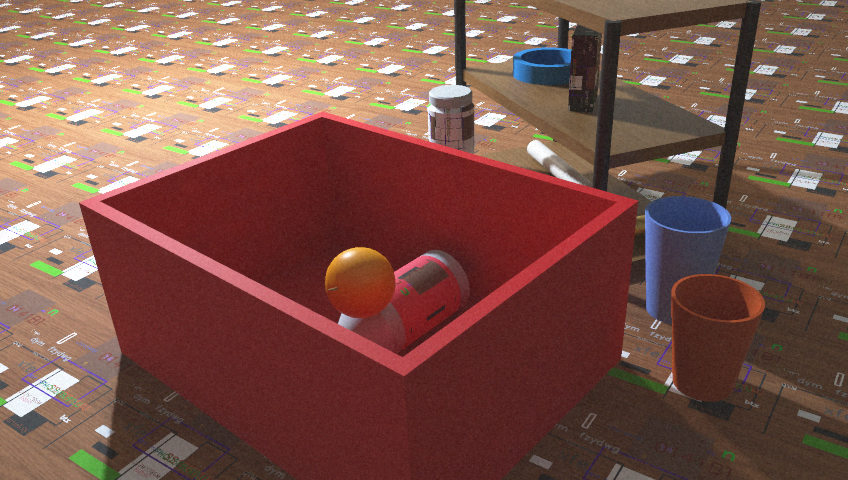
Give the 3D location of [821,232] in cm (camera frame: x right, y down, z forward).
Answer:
(49.0, -0.9, 94.0)

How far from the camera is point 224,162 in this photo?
31.03 inches

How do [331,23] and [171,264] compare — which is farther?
[331,23]

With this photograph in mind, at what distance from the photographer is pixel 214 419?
2.238ft

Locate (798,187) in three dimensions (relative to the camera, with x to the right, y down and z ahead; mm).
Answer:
(517, -72, 1052)

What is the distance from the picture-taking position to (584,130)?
0.852 meters

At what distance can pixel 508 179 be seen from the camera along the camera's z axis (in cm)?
72.5

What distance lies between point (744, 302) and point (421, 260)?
0.305 metres

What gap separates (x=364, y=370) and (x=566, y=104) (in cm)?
55.1

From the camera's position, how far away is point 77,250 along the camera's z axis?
970mm

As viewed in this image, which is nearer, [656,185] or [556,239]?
[556,239]

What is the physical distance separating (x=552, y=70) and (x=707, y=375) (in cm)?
47.7

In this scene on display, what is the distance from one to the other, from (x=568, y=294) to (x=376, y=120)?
2.679 ft

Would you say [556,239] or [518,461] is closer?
[518,461]

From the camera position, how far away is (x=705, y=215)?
0.779m

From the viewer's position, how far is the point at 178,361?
685 millimetres

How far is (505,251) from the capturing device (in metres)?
0.764
